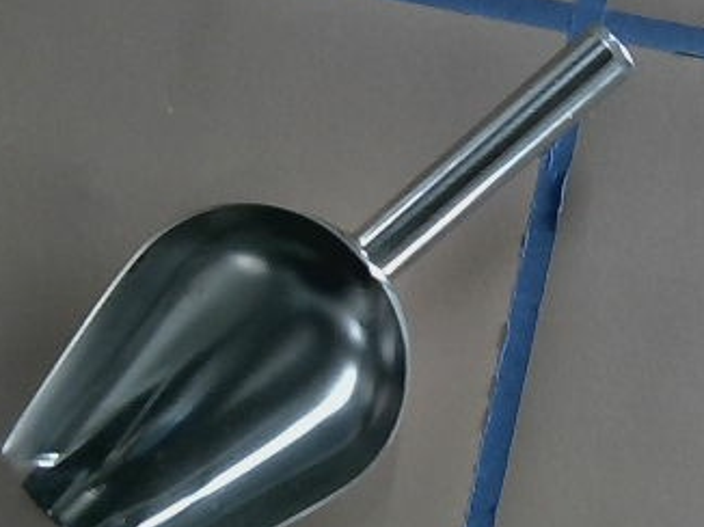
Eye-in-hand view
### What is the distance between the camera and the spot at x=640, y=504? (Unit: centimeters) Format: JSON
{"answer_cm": 33.0}

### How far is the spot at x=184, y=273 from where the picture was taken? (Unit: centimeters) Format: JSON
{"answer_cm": 31.3}

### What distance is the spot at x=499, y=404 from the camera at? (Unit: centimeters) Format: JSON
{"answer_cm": 33.7}

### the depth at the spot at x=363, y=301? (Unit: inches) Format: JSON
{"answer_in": 12.0}

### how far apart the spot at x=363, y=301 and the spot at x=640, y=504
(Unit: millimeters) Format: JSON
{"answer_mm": 121}

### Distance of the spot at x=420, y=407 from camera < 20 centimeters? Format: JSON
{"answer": false}

